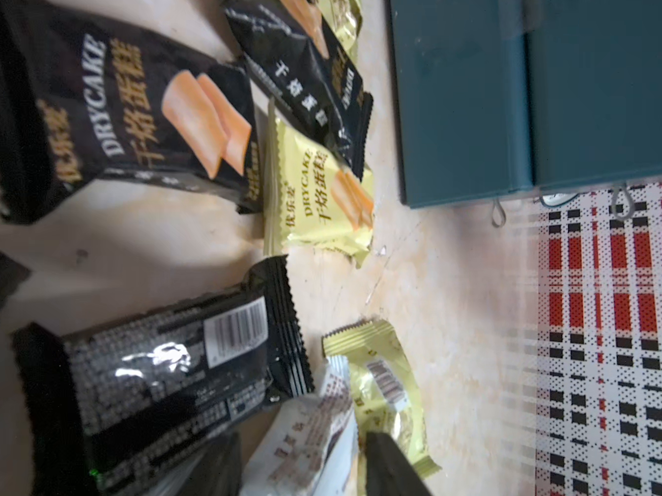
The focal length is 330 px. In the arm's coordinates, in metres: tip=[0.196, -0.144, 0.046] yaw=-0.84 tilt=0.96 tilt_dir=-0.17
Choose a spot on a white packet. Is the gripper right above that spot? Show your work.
White packet: pixel (313, 424)
Going straight down, the gripper lands at: (245, 427)
Gap right in the picture ≈ 0.024 m
Gap up in the picture ≈ -0.004 m
Picture right, in the arm's axes = (cos(yaw), sin(yaw)) = (cos(-0.84), sin(-0.84)) = (0.667, -0.745)
Picture up, in the arm's axes = (-sin(yaw), cos(yaw)) = (0.745, 0.667)
Move = gap right · picture right + gap up · picture up = 0.024 · (0.667, -0.745) + (-0.004) · (0.745, 0.667) = (0.013, -0.021) m
New position = tip + move = (0.196, -0.144) + (0.013, -0.021) = (0.209, -0.165) m
Length of the move = √(0.013² + (-0.021)²) = 0.025 m
Lined up (within 0.02 m)? 0.025 ≥ 0.02, so no
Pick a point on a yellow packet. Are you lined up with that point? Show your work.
Yellow packet: pixel (386, 393)
Going straight down, the gripper lands at: (245, 427)
Gap right in the picture ≈ 0.079 m
Gap up in the picture ≈ -0.005 m (measured parallel to the ground, though from here the point appears above the landing spot)
Picture right, in the arm's axes = (cos(yaw), sin(yaw)) = (cos(-0.84), sin(-0.84)) = (0.667, -0.745)
Picture up, in the arm's axes = (-sin(yaw), cos(yaw)) = (0.745, 0.667)
Move = gap right · picture right + gap up · picture up = 0.079 · (0.667, -0.745) + (-0.005) · (0.745, 0.667) = (0.049, -0.062) m
New position = tip + move = (0.196, -0.144) + (0.049, -0.062) = (0.245, -0.206) m
Length of the move = √(0.049² + (-0.062)²) = 0.079 m
Lined up (within 0.02 m)? 0.079 ≥ 0.02, so no
